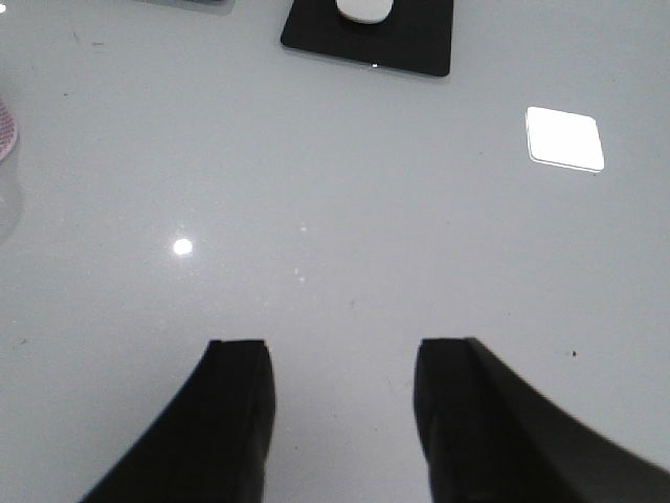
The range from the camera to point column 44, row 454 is 10.9 inches.
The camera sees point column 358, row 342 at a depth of 13.1 inches.
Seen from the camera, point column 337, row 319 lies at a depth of 13.4 inches.
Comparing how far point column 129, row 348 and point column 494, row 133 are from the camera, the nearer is point column 129, row 348.
